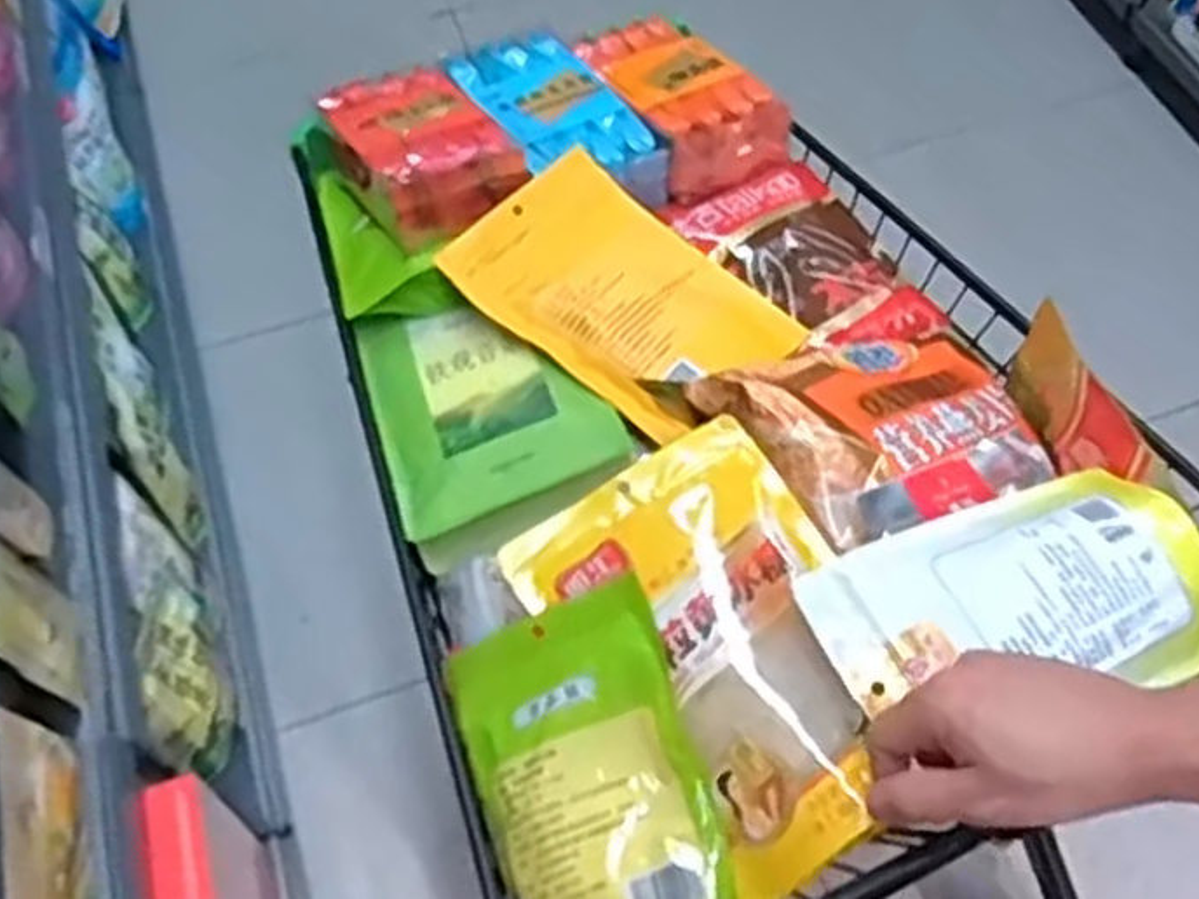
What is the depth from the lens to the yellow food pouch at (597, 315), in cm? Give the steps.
Edges: (542, 170), (780, 361)
Real span across the line of sight ≈ 20.7 cm
Apparent span = √((780 - 542)² + (361 - 170)²) = 305 px
Focal length ≈ 1250 px
Distance = focal length · real span / apparent span = 1250 · 20.7 / 305 = 84.8 cm
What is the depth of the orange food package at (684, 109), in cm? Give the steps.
Edges: (636, 20), (740, 183)
Real span across the line of sight ≈ 15.4 cm
Apparent span = √((740 - 636)² + (183 - 20)²) = 193 px
Distance = focal length · real span / apparent span = 1250 · 15.4 / 193 = 99.7 cm
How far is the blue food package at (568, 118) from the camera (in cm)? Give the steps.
Edges: (490, 44), (653, 207)
Real span across the line of sight ≈ 17.9 cm
Apparent span = √((653 - 490)² + (207 - 44)²) = 231 px
Distance = focal length · real span / apparent span = 1250 · 17.9 / 231 = 96.9 cm
